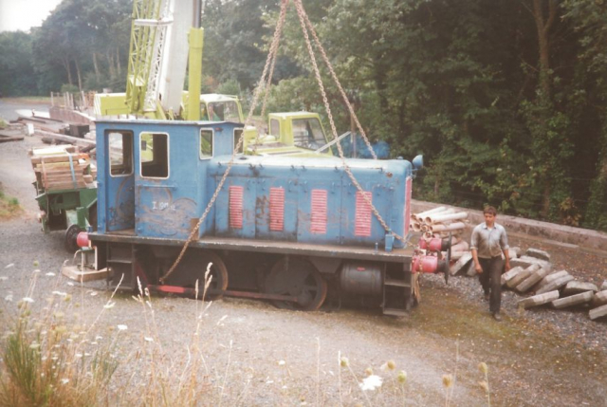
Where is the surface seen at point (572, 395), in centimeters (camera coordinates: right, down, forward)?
(294, 210, 609)

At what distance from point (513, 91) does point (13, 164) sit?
17.7 m

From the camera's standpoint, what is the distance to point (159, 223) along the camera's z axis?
8336 mm

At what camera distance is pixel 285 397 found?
183 inches

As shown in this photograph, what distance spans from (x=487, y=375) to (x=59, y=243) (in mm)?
9090

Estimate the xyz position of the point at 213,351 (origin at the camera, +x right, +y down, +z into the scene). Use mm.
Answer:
(-986, 1628, 6129)

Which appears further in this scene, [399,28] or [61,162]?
[399,28]

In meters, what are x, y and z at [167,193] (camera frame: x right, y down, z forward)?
(-2.02, -0.16, 8.28)

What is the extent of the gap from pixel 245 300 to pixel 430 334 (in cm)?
284

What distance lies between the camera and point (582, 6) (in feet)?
37.4

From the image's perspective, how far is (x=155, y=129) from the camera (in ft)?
27.1

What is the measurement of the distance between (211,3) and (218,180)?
109 ft

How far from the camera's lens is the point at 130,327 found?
6.75m

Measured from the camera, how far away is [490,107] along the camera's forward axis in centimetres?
1541

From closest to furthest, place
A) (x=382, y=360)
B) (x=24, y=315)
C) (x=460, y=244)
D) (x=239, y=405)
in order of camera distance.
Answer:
(x=24, y=315)
(x=239, y=405)
(x=382, y=360)
(x=460, y=244)

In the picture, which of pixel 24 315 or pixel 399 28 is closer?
pixel 24 315

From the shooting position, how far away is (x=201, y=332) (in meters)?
6.78

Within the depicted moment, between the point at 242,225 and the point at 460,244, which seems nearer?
the point at 242,225

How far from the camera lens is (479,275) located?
29.1ft

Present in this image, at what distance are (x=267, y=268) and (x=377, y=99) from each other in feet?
36.9

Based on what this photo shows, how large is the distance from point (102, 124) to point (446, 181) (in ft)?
36.0

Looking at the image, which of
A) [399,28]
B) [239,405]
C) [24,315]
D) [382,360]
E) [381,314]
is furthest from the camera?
[399,28]

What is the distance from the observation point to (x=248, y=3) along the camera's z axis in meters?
35.4
